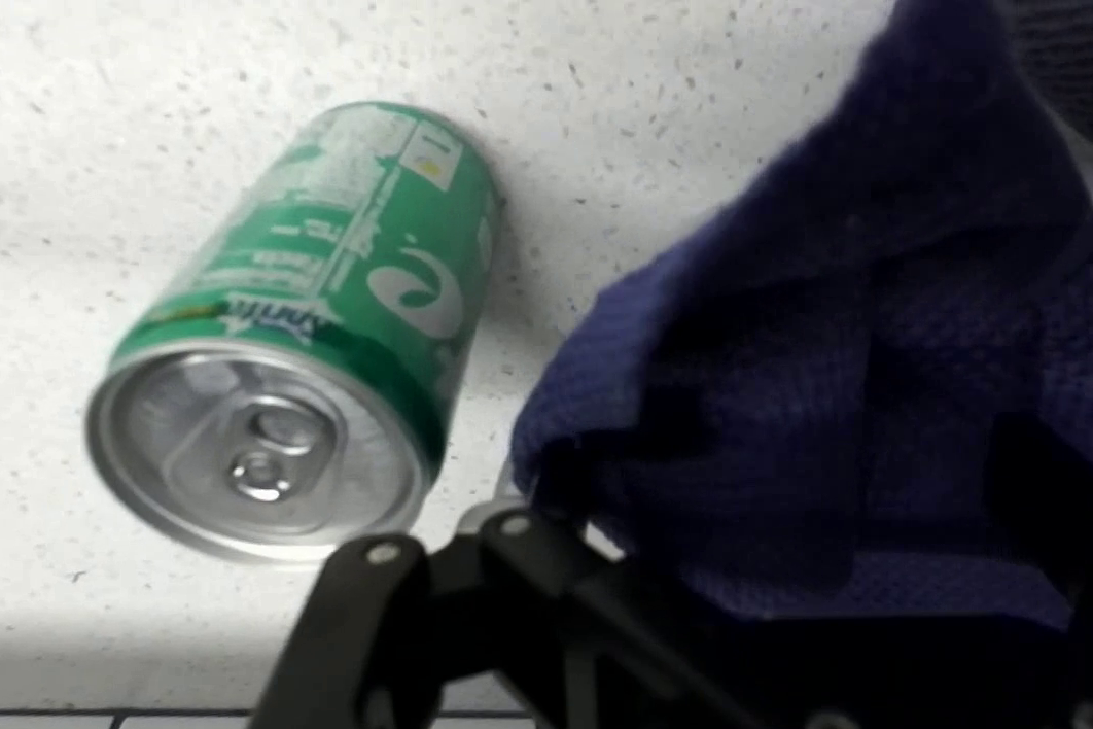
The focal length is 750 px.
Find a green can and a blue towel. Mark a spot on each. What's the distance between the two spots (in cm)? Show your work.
Green can: pixel (312, 300), depth ≈ 12.1 cm
Blue towel: pixel (939, 331), depth ≈ 15.4 cm
Gap across the image ≈ 11.3 cm
Depth gap = 15.4 - 12.1 = 3.3 cm
Straight-line distance = √(gap across the image² + depth gap²) = √(11.3² + 3.3²) = 11.8 cm
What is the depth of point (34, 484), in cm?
27.3
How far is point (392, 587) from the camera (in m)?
0.101
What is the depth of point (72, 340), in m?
0.235
